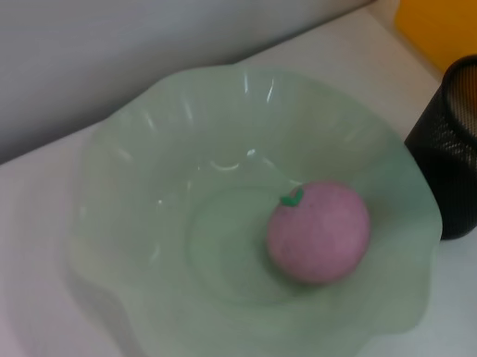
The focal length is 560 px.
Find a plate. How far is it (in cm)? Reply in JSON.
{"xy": [139, 186], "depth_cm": 35.8}
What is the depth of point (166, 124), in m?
0.364
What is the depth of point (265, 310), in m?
0.360
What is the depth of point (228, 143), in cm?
39.6
